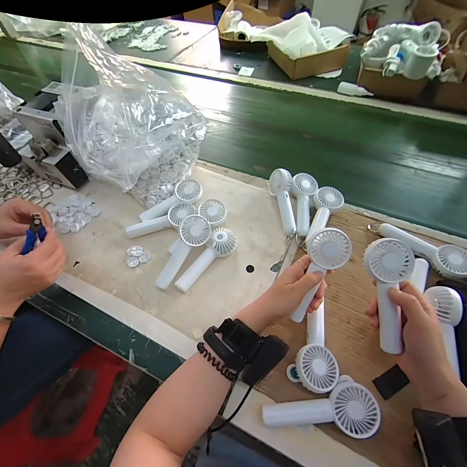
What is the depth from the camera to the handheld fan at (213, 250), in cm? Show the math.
Edges: (231, 232), (178, 290)
Actual size across the line of sight ~ 14.5 cm
Size in pixels = sqrt((231 - 178)**2 + (290 - 232)**2) = 79 px
Focal length ~ 240 px
Depth = focal length * actual size / size in pixels = 240 * 14.5 / 79 = 44.1 cm
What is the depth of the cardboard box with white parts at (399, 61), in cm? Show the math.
Edges: (361, 62), (441, 62)
Actual size across the line of sight ~ 23.6 cm
Size in pixels = 441 - 361 = 80 px
Depth = focal length * actual size / size in pixels = 240 * 23.6 / 80 = 70.8 cm
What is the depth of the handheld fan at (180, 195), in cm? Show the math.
Edges: (139, 216), (202, 189)
Actual size across the line of sight ~ 14.8 cm
Size in pixels = sqrt((202 - 139)**2 + (216 - 189)**2) = 69 px
Depth = focal length * actual size / size in pixels = 240 * 14.8 / 69 = 51.5 cm
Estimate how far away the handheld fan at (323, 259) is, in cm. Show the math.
Edges: (350, 239), (290, 317)
Actual size across the line of sight ~ 14.3 cm
Size in pixels = sqrt((350 - 290)**2 + (317 - 239)**2) = 98 px
Depth = focal length * actual size / size in pixels = 240 * 14.3 / 98 = 35.0 cm
